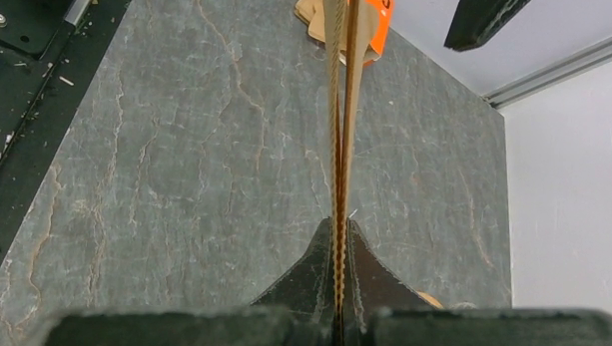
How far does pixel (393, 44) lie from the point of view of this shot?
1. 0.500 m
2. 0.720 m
2.
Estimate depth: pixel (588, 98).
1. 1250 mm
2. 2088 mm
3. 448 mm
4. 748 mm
4.
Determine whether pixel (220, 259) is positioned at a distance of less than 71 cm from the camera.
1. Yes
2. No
1.
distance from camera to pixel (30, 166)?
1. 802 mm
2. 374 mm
2.
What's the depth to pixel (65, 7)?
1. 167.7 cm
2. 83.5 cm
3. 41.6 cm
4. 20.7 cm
3.
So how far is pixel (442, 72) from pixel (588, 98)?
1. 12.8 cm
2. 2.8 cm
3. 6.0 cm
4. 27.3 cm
4.
